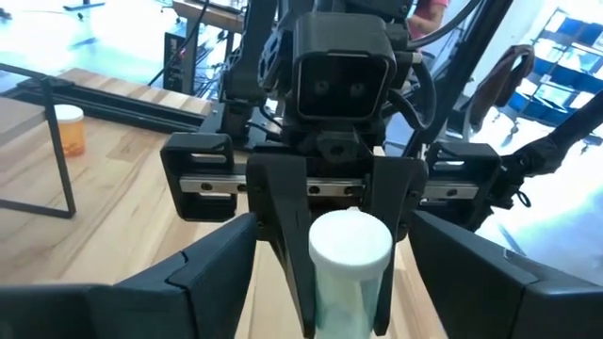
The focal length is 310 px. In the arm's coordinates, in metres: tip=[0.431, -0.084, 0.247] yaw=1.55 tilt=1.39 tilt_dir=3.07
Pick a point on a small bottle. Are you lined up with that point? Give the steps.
Small bottle: at (350, 235)
Going straight down, the gripper lands at: (332, 225)
Gap right in the image: about 0.004 m
Gap up in the image: about -0.010 m
Image right, in the arm's axes = (cos(yaw), sin(yaw)) = (cos(1.55), sin(1.55)) = (0.021, 1.000)
Image up, in the arm's axes = (-sin(yaw), cos(yaw)) = (-1.000, 0.021)
Move = gap right * image right + gap up * image up = 0.004 * (0.021, 1.000) + (-0.010) * (-1.000, 0.021) = (0.010, 0.004) m
Goal = tip + move = (0.431, -0.084) + (0.010, 0.004) = (0.441, -0.080) m
Length of the move = sqrt(0.010^2 + 0.004^2) = 0.011 m
Lined up (within 0.02 m)? 0.011 < 0.02, so yes
